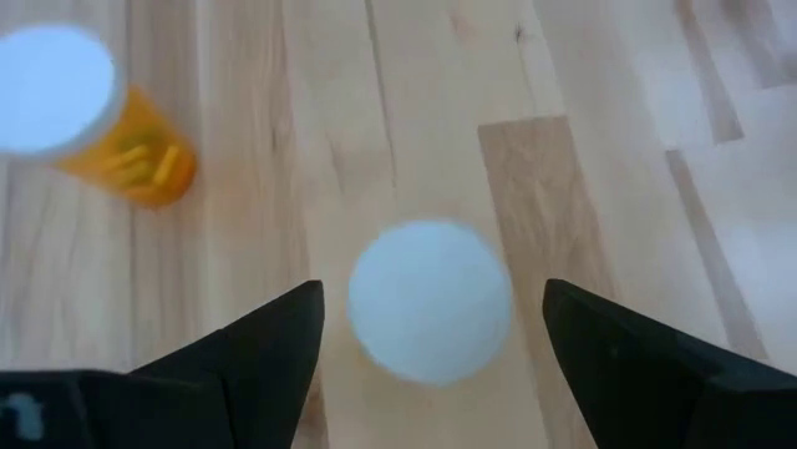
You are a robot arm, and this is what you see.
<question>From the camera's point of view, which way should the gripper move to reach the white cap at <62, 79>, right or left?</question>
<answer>Left.</answer>
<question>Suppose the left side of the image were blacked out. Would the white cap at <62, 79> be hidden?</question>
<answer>Yes.</answer>
